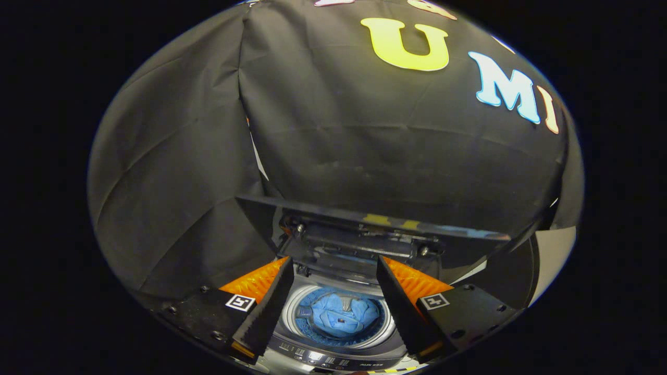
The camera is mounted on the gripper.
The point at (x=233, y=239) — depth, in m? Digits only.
0.599
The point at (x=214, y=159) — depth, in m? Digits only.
0.461
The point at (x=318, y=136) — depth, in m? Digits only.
0.601
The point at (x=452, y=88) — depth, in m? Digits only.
0.384
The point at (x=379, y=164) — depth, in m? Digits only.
0.648
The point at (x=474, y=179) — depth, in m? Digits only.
0.568
